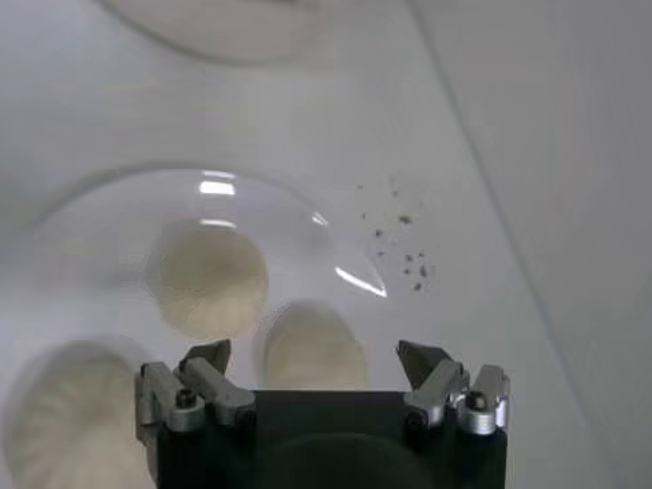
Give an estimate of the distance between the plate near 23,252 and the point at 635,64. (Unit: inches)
20.3 in.
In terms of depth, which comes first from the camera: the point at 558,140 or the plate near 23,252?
The plate near 23,252.
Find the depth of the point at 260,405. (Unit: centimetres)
15.6 cm.
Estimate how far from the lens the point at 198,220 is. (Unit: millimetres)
331 mm.
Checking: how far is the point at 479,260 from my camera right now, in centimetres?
49.0 cm.
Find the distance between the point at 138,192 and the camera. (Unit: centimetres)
30.6 cm.
